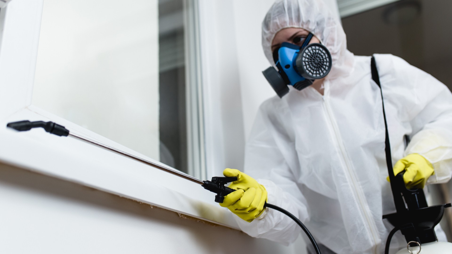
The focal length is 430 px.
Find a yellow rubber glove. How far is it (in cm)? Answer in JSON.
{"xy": [244, 196], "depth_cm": 91.0}
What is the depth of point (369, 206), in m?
1.076
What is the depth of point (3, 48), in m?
0.699
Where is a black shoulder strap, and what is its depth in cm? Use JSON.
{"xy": [386, 142], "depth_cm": 108.2}
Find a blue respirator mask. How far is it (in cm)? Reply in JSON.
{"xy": [298, 65], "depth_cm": 109.3}
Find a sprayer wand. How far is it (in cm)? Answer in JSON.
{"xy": [207, 185], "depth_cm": 82.8}
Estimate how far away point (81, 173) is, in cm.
69.5
